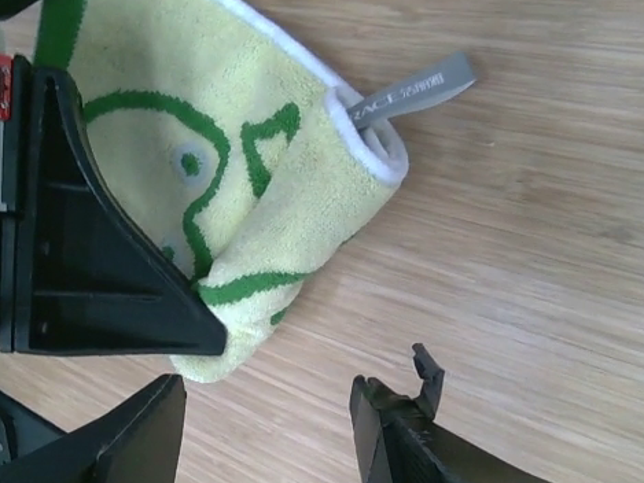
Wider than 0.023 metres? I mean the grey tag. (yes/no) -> no
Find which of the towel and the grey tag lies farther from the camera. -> towel
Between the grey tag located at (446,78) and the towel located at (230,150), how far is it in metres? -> 0.098
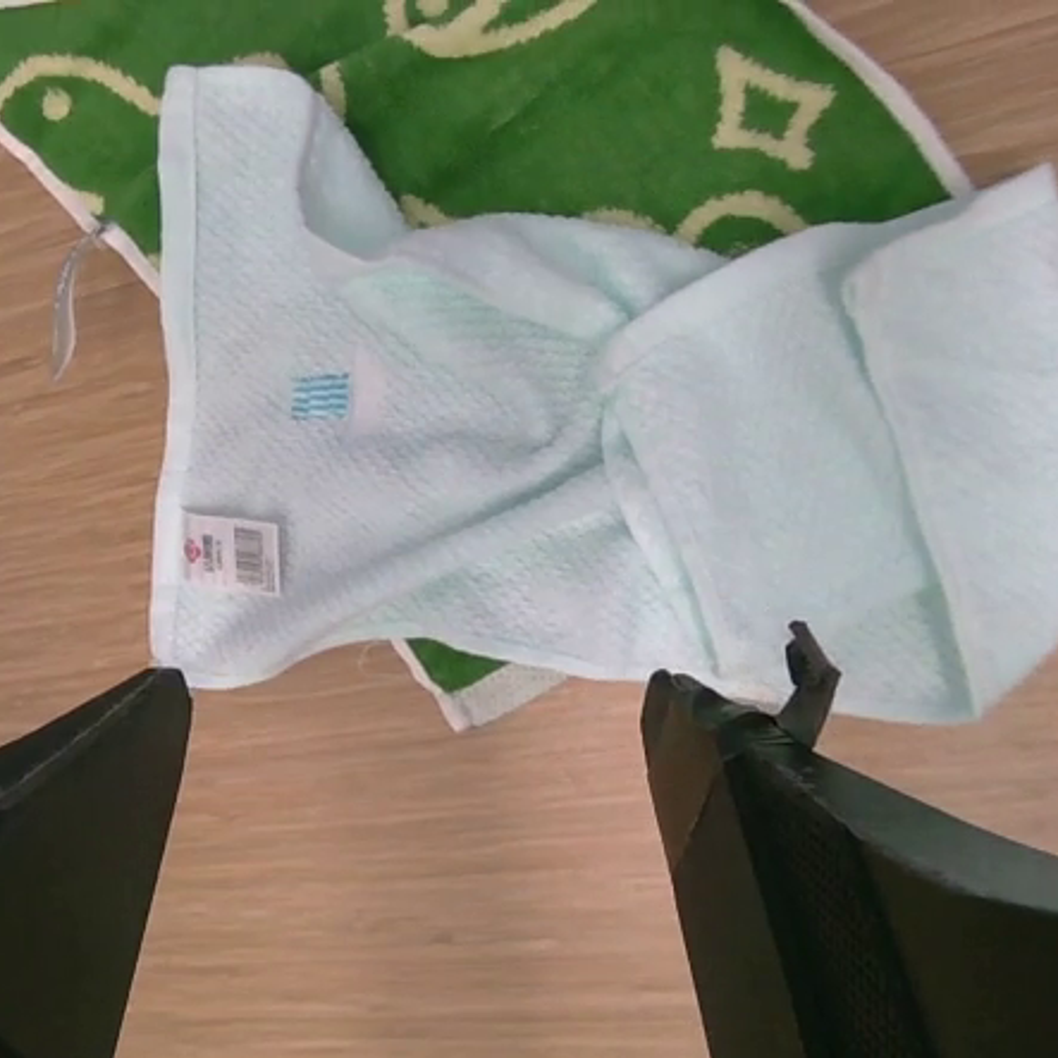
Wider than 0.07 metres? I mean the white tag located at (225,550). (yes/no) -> no
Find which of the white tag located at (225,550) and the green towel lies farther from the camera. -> white tag
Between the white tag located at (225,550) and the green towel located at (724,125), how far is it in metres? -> 0.231
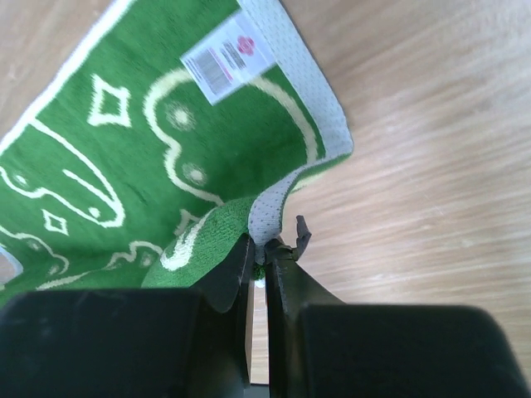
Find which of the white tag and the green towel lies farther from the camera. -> green towel
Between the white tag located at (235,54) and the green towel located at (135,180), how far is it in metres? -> 0.145
